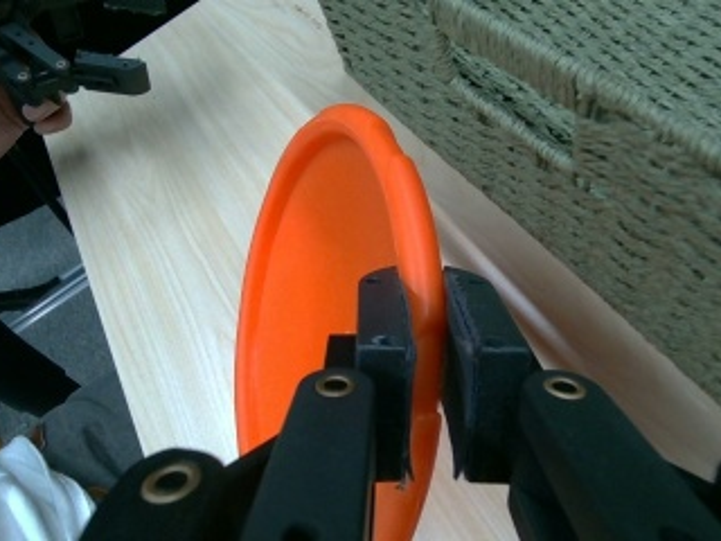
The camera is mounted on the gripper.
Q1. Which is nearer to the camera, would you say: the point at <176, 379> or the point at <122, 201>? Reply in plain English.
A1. The point at <176, 379>, by the look of it.

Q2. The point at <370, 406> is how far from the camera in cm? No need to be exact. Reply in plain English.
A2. Looks like 7 centimeters.

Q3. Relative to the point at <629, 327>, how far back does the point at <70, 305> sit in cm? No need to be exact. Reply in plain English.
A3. Close to 109 centimeters.

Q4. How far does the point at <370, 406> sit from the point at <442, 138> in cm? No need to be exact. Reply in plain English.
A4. Looks like 25 centimeters.

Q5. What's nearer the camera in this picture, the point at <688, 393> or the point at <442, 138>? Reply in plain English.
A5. The point at <688, 393> is closest.

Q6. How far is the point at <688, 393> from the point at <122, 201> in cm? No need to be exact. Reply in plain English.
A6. Roughly 40 centimeters.

